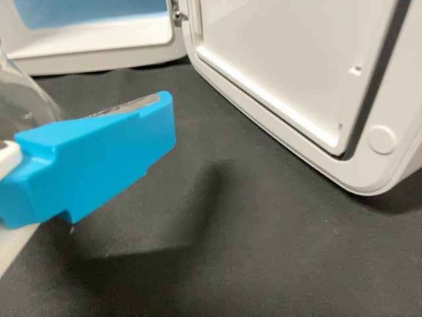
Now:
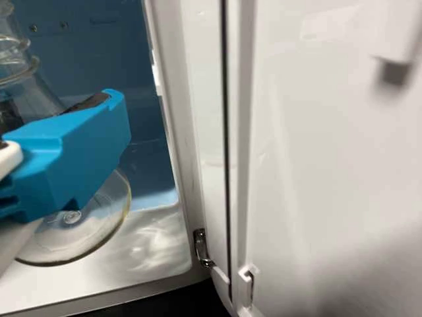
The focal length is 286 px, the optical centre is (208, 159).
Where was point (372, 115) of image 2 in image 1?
out of view
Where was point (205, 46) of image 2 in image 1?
out of view
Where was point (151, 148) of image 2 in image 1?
out of view
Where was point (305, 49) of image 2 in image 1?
out of view
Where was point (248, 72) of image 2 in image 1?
out of view
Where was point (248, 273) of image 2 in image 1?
out of view
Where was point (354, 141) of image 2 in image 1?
out of view
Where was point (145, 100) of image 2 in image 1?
out of view
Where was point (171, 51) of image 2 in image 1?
out of view
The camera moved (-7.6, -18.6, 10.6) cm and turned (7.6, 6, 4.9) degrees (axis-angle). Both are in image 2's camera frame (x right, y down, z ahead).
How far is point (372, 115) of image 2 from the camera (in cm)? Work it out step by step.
Same point in image 1: out of view, so can't triangulate
Depth by eye ~ 7.8 cm
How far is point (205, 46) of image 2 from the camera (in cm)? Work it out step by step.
Same point in image 1: out of view, so can't triangulate
Depth by eye ~ 11.9 cm
